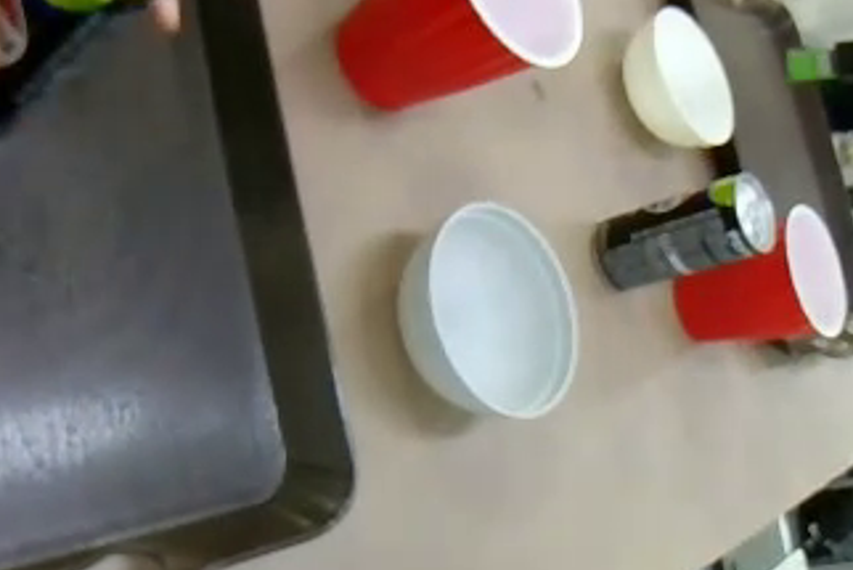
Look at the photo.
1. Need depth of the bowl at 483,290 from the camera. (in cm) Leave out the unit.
53.2
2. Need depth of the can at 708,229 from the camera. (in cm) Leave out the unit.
55.8
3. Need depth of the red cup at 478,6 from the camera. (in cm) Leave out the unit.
41.6
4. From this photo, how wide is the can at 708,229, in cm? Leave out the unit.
4.6
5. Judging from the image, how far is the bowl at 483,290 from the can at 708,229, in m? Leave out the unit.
0.144
